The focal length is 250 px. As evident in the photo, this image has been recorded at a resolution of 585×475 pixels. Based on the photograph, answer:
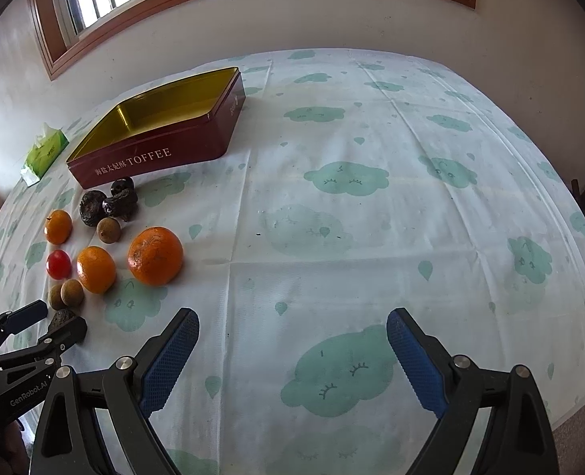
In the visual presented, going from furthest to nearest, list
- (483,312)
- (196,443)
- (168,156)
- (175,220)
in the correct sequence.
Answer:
(168,156) > (175,220) > (483,312) > (196,443)

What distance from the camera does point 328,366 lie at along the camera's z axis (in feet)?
0.401

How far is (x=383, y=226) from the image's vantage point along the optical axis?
0.172m

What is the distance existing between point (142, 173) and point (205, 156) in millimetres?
85

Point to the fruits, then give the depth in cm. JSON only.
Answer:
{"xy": [154, 254], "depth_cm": 14.1}

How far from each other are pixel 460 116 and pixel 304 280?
33.8cm

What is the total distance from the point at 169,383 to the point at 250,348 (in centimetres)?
6.3

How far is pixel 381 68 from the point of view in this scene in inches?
15.21

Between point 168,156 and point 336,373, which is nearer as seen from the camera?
point 336,373

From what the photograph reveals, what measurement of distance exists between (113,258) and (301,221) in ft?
0.556

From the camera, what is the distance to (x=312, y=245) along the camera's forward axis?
0.168m

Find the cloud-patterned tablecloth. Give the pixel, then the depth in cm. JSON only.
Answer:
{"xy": [374, 230], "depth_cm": 17.1}

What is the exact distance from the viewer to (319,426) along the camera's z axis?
0.102m

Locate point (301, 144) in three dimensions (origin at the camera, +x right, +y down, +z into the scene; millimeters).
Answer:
(9, -93, 237)

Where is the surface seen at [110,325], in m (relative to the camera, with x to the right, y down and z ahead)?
(-0.139, 0.066, 0.143)

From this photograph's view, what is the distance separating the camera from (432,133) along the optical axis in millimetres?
242

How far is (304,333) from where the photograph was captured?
13.4cm

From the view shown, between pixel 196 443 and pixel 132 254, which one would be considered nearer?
pixel 196 443

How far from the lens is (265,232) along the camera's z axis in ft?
0.581
